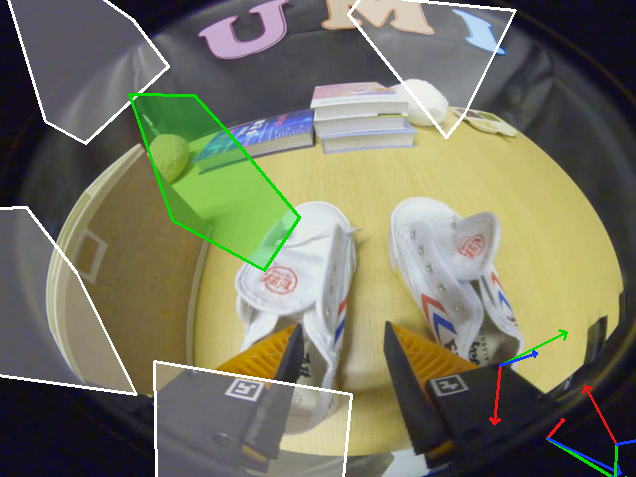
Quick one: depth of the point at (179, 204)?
0.241 meters
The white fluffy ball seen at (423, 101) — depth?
0.321 meters
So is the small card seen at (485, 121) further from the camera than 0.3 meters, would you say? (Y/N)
Y
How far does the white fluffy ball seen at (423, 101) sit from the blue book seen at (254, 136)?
0.364 meters
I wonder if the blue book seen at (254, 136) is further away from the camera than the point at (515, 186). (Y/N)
Y
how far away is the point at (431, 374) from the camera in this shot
0.070 meters
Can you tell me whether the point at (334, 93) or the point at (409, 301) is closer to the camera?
the point at (409, 301)
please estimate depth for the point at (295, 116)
0.438 meters
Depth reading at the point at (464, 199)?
0.245 meters
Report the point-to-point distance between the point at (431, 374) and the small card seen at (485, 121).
0.690 meters
